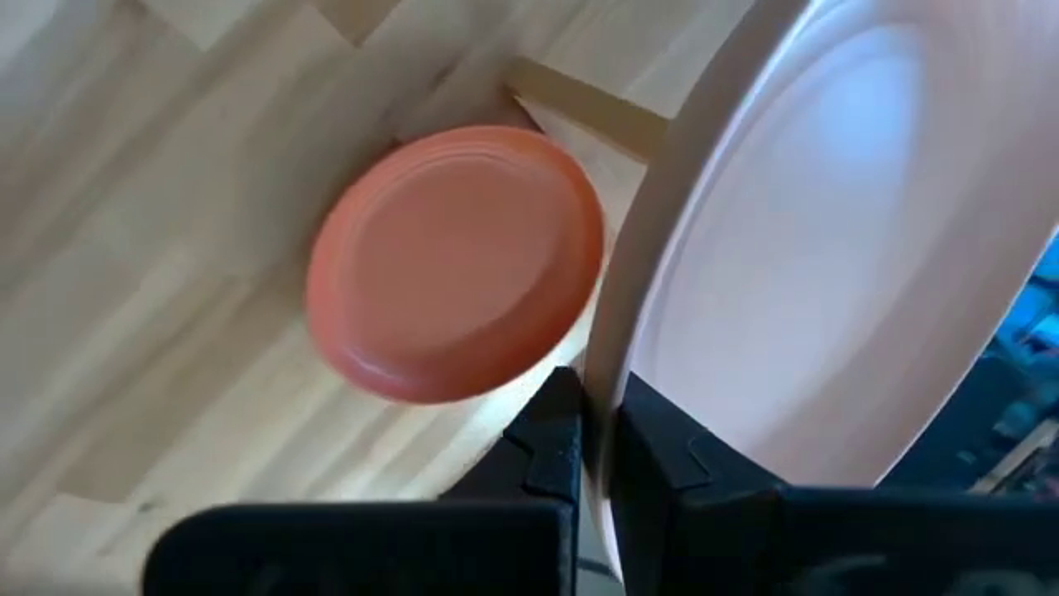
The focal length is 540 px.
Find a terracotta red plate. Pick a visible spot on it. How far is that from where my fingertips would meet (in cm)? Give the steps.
Where the fingertips would meet: pixel (591, 390), depth: about 10.9 cm
Terracotta red plate: pixel (457, 254), depth: about 35.0 cm
Ahead = object depth - fingertip depth = 35.0 - 10.9 = 24.1 cm
Right of the fingertips: about -6.3 cm
Down from the fingertips: about -4.7 cm
Straight-line distance = sqrt(ahead^2 + right^2 + down^2) = sqrt(24.1^2 + (-6.3)^2 + (-4.7)^2) = 25.3 cm
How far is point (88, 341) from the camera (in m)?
0.279
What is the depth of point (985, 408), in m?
2.192
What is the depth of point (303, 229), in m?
0.303
